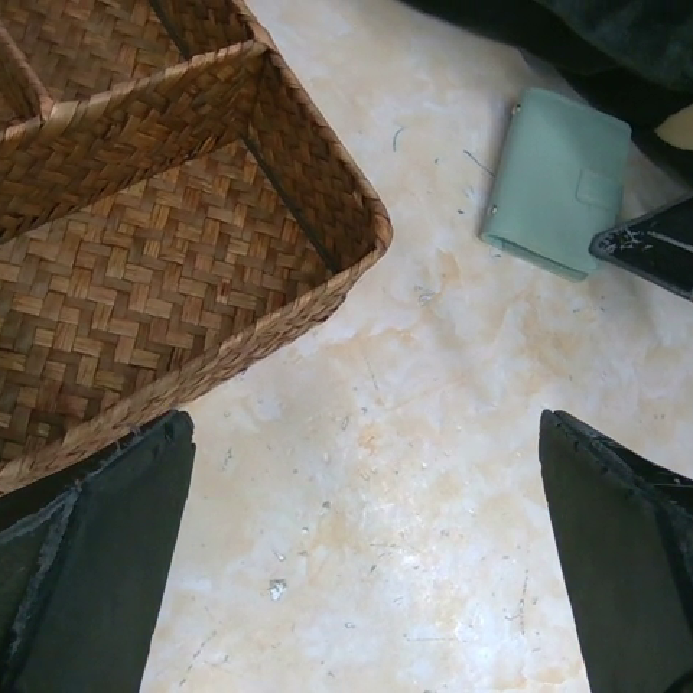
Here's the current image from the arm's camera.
Q1. How far am I from the credit cards located at column 559, row 182, measured at the fingertips? Answer in a sentence.
A1. I'd put it at 29.4 cm.

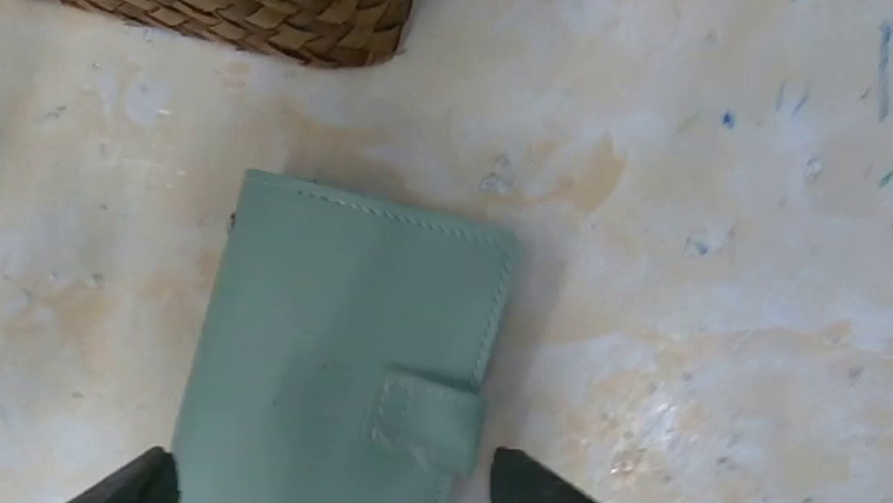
Q2. How far am I from the card holder located at column 319, row 357, measured at the fingertips? Answer in a sentence.
A2. I'd put it at 5.1 cm.

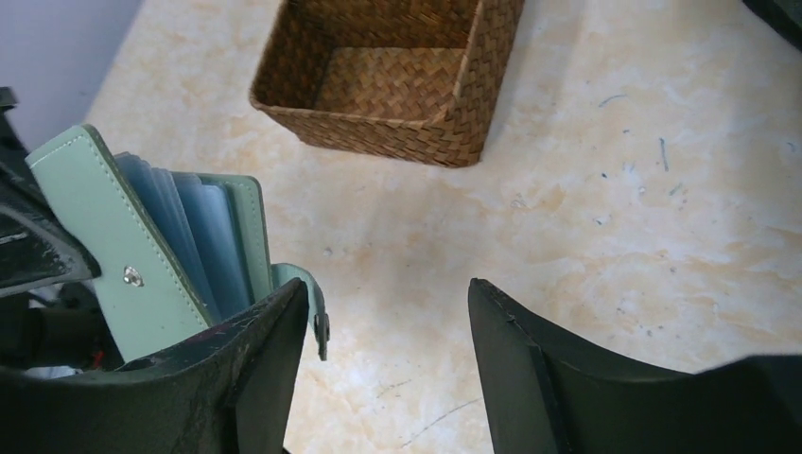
Q3. How far am I from the basket located at column 379, row 129, measured at the fingertips? Answer in a sentence.
A3. I'd put it at 17.6 cm.

